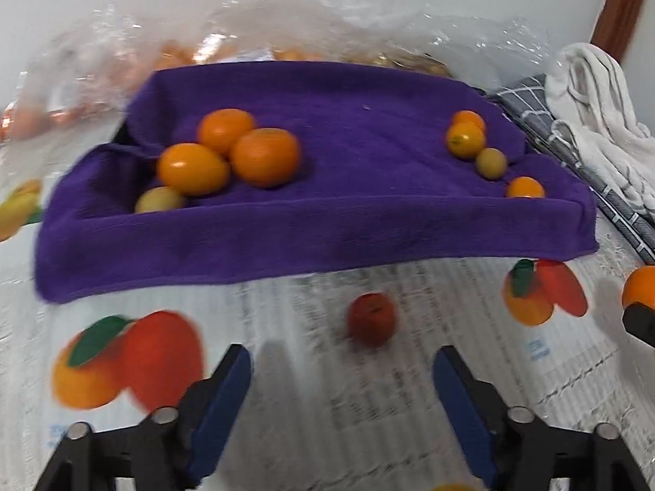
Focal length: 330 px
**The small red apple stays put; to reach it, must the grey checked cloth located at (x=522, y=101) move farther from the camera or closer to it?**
Closer

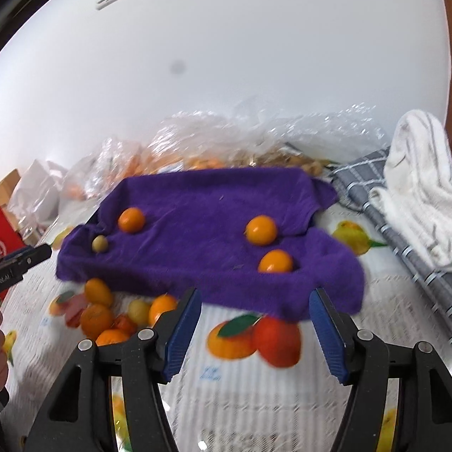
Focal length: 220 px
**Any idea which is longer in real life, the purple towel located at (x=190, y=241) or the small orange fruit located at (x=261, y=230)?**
The purple towel

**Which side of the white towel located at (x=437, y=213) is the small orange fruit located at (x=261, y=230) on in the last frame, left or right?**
Left

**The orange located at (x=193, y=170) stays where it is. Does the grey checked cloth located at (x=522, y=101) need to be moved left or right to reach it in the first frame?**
Left

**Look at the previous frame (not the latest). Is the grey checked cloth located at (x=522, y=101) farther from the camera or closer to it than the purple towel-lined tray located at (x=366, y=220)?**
Farther

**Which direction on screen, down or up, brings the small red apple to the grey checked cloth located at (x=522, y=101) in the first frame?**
Up

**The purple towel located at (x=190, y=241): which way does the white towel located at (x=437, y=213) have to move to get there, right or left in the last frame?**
Left

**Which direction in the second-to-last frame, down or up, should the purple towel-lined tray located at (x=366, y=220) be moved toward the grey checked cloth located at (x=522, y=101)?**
Up

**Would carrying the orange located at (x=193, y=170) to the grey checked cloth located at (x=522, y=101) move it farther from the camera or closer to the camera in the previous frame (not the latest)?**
Farther

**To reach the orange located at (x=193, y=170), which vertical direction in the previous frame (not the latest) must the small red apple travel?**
Up

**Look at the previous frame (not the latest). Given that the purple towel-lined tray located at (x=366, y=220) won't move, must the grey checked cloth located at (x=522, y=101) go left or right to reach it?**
Left

